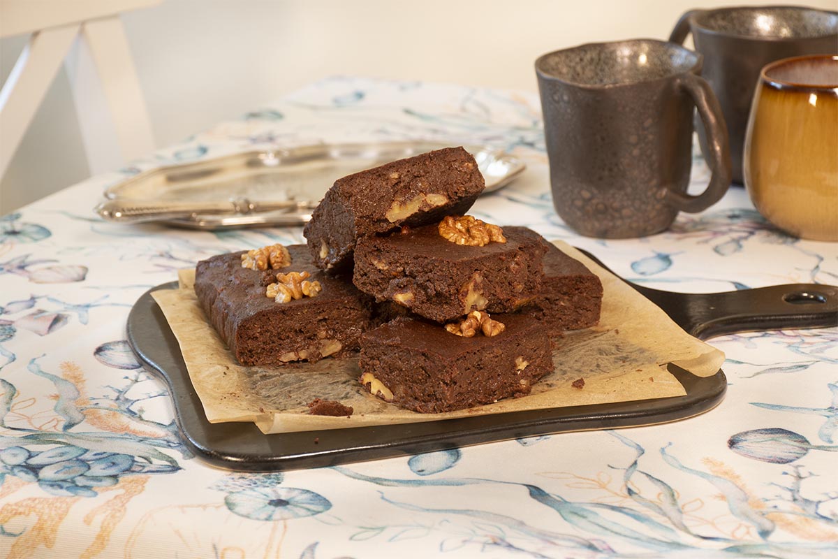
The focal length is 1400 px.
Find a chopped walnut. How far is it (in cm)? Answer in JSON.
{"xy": [470, 231], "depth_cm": 60.0}
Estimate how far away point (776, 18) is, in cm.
80.3
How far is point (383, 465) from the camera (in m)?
0.534
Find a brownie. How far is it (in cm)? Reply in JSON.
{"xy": [453, 363], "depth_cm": 55.0}
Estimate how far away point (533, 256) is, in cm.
60.4
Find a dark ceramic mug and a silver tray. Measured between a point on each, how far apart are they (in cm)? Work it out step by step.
Dark ceramic mug: pixel (628, 135), depth ≈ 70.2 cm
Silver tray: pixel (276, 182), depth ≈ 82.4 cm
Gap in the image plane ≈ 19.0 cm
Depth gap = 82.4 - 70.2 = 12.2 cm
Total distance = √(gap in the image plane² + depth gap²) = √(19.0² + 12.2²) = 22.6 cm
